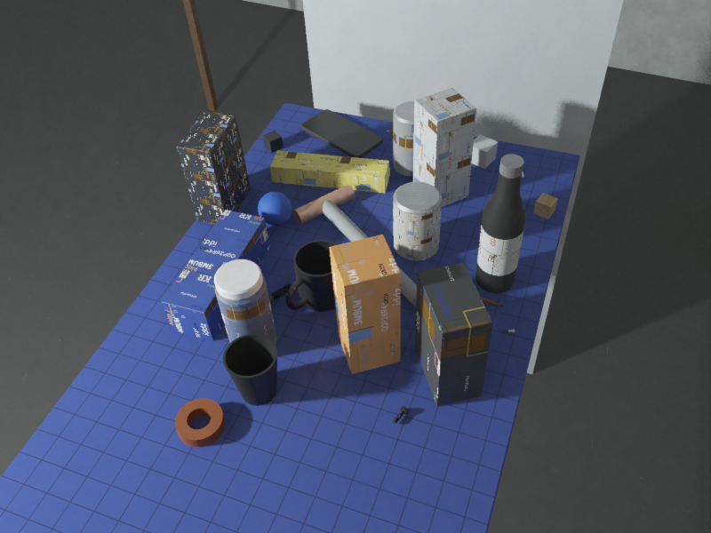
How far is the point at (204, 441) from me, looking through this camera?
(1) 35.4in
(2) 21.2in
(1)
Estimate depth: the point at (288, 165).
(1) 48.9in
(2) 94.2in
(1)
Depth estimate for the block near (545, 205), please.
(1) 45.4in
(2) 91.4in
(1)
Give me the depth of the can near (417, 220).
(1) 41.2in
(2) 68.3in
(1)
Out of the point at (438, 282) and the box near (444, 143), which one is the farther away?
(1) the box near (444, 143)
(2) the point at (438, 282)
(1)
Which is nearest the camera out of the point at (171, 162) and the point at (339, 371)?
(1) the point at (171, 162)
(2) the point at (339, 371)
(2)
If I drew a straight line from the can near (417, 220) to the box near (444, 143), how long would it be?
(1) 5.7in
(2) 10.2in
(1)
